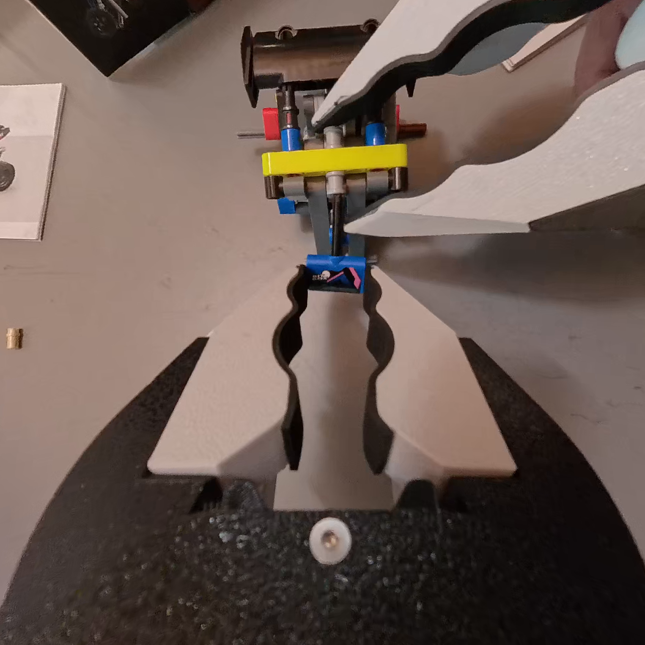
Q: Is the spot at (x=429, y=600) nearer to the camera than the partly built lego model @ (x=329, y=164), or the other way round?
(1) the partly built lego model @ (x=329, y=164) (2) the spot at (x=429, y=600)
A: 2
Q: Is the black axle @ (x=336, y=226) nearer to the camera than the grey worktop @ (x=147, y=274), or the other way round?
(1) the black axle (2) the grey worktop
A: 1
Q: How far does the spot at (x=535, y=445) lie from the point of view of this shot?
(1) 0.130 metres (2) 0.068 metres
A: 2
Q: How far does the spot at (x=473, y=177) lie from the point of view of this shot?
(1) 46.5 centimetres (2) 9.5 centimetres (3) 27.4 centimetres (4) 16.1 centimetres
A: 2
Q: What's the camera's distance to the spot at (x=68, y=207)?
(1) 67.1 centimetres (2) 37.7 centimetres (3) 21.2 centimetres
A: 3
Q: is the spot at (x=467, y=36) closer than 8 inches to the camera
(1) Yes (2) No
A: 1
